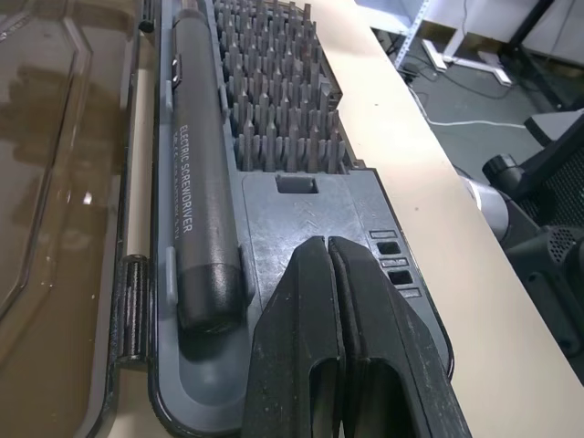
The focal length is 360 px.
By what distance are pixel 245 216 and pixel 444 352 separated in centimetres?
6.8

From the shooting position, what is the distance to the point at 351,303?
0.067 m

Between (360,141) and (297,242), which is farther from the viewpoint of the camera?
(360,141)

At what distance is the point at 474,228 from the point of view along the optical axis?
0.161 metres

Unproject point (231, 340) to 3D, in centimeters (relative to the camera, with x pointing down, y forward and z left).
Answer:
(3.0, 9.0, 1.5)

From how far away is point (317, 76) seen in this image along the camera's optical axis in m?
0.159

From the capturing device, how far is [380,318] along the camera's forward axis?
0.211 ft

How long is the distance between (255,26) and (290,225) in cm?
11.7

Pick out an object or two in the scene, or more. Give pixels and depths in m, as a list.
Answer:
- electric screwdriver (198, 202): 0.102 m

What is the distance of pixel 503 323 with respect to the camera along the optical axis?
0.132 meters

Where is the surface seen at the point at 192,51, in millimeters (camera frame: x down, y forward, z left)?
(-66, 141, 39)

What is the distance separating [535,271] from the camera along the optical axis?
0.256 meters

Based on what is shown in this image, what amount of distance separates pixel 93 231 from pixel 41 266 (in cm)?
1.7

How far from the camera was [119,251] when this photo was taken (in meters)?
0.103

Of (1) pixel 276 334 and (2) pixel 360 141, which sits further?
(2) pixel 360 141

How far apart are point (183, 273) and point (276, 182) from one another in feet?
0.157

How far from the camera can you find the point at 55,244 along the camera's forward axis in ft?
0.335

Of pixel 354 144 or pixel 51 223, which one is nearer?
pixel 51 223
